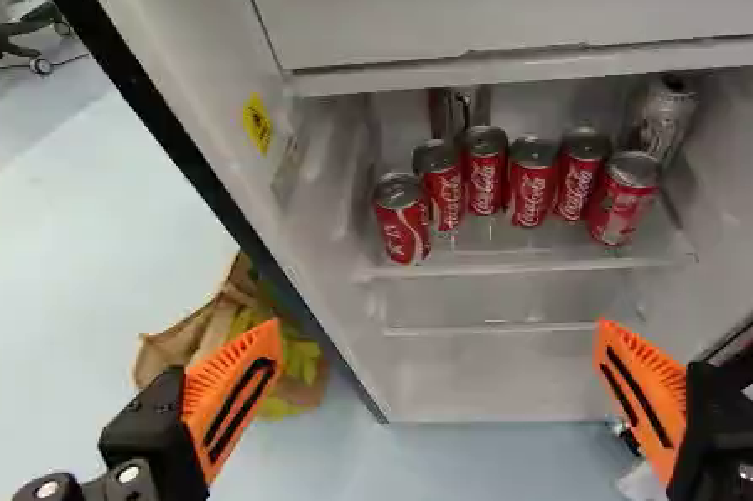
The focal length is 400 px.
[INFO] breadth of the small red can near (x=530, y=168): 52 millimetres
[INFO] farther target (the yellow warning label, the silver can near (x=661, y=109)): The silver can
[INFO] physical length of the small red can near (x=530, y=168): 107 millimetres
